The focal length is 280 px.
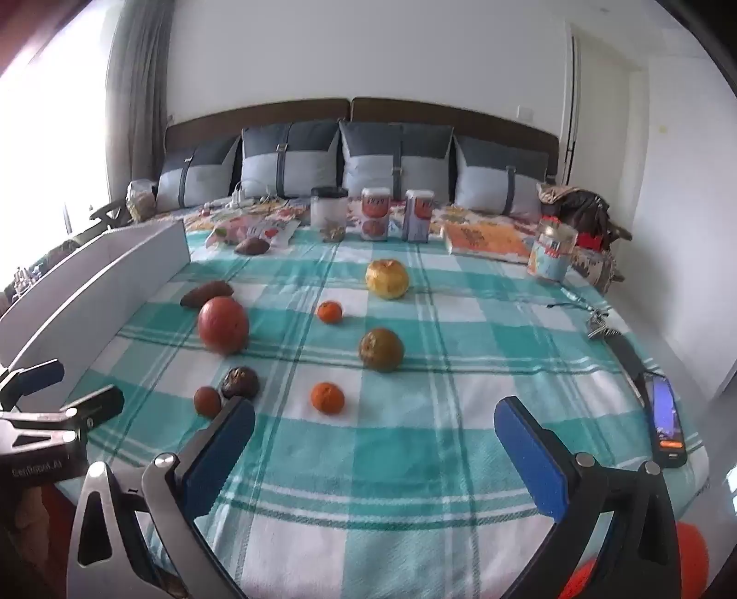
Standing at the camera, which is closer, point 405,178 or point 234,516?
point 234,516

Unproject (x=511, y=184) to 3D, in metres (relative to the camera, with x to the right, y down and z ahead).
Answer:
(0.717, -0.687, 1.227)

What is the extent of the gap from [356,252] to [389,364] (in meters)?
0.34

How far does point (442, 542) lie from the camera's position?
0.16 m

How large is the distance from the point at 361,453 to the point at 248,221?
1.923 ft

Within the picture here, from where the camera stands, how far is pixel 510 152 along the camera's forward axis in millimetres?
1219

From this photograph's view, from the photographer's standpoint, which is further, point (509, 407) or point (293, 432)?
point (293, 432)

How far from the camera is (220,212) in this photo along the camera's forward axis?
1.13 m

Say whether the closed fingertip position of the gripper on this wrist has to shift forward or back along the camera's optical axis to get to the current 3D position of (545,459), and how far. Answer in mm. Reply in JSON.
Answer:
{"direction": "back", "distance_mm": 65}

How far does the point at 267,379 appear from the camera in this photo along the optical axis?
0.947 feet

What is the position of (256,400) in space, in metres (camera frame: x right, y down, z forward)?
(-0.118, 0.085, 0.263)

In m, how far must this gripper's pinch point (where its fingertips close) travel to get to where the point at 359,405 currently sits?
0.15

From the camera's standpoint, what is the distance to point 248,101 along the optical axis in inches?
48.06

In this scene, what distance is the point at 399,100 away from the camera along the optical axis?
1.20m

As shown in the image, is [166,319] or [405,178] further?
[405,178]

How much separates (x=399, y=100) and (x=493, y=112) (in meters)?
0.58

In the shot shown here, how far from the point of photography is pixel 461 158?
126.5cm

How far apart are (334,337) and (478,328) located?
19.9cm

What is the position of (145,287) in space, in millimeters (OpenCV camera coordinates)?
(-403, -53, 383)

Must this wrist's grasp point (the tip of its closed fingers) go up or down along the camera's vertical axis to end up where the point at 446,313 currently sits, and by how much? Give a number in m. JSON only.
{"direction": "up", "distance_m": 0.042}

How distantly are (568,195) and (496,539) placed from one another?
1560 millimetres

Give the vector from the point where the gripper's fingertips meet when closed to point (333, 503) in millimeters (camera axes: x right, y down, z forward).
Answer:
(-32, 109, 57)

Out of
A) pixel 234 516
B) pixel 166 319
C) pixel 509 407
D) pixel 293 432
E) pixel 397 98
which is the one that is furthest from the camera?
pixel 397 98

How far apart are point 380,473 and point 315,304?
26.5 cm

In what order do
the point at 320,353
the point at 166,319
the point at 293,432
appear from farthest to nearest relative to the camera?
the point at 166,319
the point at 320,353
the point at 293,432

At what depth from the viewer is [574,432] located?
0.764ft

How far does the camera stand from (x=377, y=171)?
4.112ft
